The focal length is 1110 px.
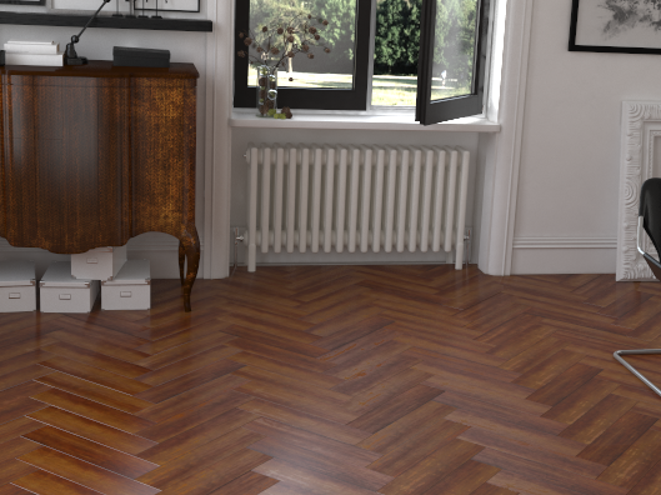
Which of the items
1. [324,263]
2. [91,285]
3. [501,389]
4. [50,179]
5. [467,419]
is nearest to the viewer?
[467,419]

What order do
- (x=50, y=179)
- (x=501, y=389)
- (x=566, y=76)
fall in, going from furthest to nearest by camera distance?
(x=566, y=76)
(x=50, y=179)
(x=501, y=389)

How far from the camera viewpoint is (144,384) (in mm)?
4710

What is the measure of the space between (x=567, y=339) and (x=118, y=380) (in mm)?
2208

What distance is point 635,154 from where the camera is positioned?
6.44 metres

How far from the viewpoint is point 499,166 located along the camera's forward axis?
641cm

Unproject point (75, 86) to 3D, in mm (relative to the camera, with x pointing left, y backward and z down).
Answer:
(1184, -5226, -748)

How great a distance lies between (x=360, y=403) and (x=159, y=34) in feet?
7.99

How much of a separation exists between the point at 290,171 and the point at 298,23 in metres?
0.84

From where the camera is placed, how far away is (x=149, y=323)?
5483mm

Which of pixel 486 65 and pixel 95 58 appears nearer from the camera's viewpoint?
pixel 95 58

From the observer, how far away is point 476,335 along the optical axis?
5478mm

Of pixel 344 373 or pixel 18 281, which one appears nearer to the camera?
pixel 344 373

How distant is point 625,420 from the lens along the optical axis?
14.8 feet

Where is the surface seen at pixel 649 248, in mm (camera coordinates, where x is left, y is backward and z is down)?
(-1909, -6547, 4)

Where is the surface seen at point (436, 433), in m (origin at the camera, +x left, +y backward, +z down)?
(-0.42, -4.32, 0.73)

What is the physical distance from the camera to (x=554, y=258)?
663 centimetres

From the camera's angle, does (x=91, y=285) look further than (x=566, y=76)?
No

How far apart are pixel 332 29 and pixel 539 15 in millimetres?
1177

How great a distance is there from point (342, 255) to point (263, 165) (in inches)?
32.1

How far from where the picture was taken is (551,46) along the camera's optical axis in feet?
20.6

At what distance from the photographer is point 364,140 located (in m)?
6.64

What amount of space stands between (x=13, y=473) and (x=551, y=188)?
374cm
